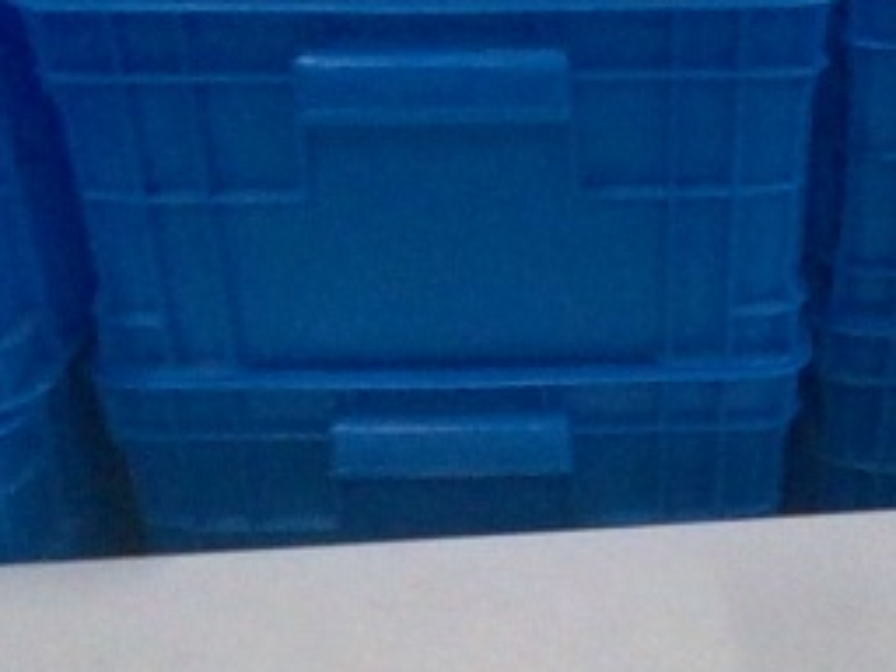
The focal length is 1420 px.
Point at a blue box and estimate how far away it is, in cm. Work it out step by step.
Location: (547, 173)
Edges: (63, 116), (808, 103)
Size in the image = √((808 - 63)² + (116 - 103)²) = 745 px
Actual size ≈ 29.1 cm
Depth = focal length × actual size / size in the image = 1420 × 29.1 / 745 = 55.5 cm
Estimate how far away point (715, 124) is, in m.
0.568
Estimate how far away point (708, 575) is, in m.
0.569
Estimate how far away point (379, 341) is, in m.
0.604
